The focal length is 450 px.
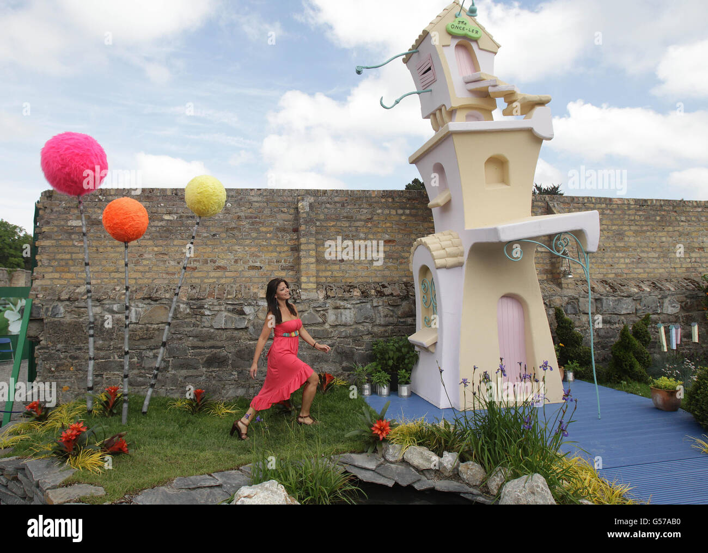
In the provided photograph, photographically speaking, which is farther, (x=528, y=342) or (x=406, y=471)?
(x=528, y=342)

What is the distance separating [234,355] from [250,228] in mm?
2059

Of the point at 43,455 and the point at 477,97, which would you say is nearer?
the point at 43,455

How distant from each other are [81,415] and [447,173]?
585cm

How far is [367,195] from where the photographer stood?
7691 millimetres

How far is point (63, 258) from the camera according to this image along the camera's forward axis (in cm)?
689

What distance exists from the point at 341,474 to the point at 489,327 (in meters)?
3.11

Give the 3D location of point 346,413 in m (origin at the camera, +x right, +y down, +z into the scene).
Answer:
(-0.10, 1.78, 5.77)

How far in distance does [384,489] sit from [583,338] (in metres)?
5.89

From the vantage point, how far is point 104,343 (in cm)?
671

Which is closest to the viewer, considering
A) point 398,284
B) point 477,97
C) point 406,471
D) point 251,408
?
point 406,471

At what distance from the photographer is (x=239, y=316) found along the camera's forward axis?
6.93m

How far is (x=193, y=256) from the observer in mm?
7188

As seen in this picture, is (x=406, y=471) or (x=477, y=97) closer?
(x=406, y=471)

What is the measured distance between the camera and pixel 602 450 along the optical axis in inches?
182

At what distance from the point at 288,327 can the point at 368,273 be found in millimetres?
2574

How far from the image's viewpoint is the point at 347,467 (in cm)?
405

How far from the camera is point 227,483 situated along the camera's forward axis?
12.7ft

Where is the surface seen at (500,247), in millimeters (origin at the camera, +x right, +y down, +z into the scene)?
(1995, -389, 6062)

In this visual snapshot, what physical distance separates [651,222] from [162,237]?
30.7ft

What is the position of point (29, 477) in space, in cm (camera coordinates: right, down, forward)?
(-312, 193, 429)

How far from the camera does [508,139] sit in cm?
605

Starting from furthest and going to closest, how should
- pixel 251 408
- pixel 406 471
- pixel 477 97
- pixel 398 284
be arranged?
pixel 398 284
pixel 477 97
pixel 251 408
pixel 406 471
